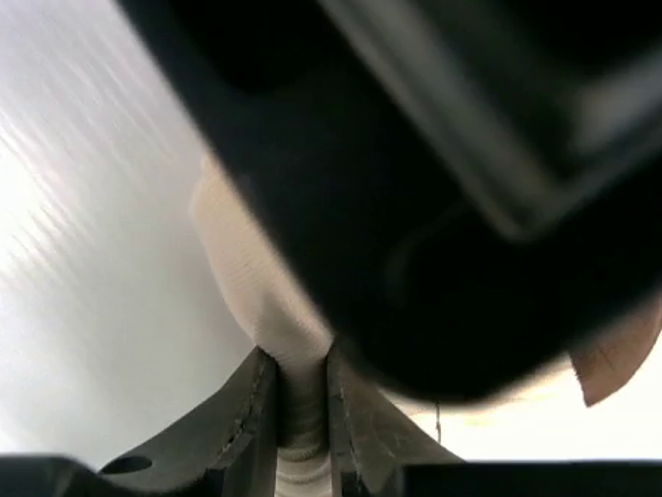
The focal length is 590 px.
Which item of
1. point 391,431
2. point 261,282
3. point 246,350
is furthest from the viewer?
point 246,350

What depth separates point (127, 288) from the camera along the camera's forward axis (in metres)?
0.15

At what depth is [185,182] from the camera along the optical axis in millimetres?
150

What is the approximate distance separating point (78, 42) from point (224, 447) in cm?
10.8

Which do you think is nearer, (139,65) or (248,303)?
(248,303)

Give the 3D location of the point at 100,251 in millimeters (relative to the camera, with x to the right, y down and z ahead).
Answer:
(-59, 1, 149)

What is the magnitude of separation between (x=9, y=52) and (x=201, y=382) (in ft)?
0.31

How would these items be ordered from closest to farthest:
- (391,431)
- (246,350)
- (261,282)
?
(391,431) < (261,282) < (246,350)

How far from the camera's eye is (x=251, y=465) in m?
0.08

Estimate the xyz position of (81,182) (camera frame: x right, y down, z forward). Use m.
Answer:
(-0.062, -0.016, 0.145)

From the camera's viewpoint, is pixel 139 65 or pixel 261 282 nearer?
pixel 261 282

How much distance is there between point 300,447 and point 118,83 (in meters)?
0.10

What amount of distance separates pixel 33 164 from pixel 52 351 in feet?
0.16

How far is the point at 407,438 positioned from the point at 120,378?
101 millimetres

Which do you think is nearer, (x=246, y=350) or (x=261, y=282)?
(x=261, y=282)

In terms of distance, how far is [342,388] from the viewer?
10.3 cm

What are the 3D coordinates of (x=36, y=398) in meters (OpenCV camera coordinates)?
(-0.079, 0.040, 0.152)

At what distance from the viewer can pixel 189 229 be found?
152mm

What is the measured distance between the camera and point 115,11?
0.14 metres

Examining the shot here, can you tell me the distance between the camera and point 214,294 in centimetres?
15.7

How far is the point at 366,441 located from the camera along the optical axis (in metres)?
0.08

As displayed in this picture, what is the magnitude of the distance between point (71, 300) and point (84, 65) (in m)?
0.06

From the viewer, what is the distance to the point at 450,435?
0.551 ft
